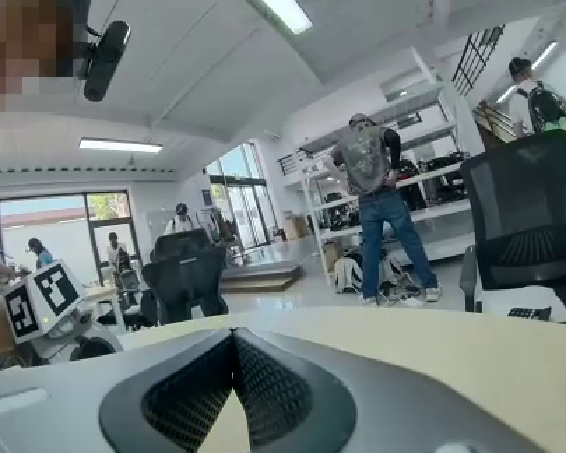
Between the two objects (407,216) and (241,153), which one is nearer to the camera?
(407,216)

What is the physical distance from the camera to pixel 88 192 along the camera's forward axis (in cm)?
308.8

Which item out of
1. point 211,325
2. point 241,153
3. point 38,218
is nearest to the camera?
point 211,325

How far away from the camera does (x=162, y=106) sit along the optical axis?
235.1cm

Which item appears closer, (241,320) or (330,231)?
(241,320)

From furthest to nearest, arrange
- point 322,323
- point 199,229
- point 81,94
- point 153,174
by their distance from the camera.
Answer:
point 153,174 > point 81,94 > point 199,229 > point 322,323

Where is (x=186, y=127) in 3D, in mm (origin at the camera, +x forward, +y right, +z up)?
(2902, -1466, 1584)

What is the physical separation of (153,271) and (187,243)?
10.14 inches

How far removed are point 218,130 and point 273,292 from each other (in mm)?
2984

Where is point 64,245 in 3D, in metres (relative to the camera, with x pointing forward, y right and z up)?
(2.588, -3.958, -0.366)

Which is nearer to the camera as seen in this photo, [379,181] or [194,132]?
[379,181]

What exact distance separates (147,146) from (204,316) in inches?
101.28

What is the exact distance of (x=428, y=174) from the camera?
2106 mm

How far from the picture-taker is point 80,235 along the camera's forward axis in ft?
9.436

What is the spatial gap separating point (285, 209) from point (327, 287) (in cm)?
311.5

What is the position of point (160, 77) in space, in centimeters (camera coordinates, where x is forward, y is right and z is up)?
(183.3, -131.9, 173.8)

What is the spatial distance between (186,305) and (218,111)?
2.980 metres

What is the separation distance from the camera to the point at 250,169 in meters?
5.173

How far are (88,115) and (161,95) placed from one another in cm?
94.9

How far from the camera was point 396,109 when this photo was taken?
2319 millimetres

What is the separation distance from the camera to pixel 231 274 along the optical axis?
12.359ft

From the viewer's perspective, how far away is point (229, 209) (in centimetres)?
483.6

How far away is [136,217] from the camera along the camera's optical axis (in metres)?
3.732
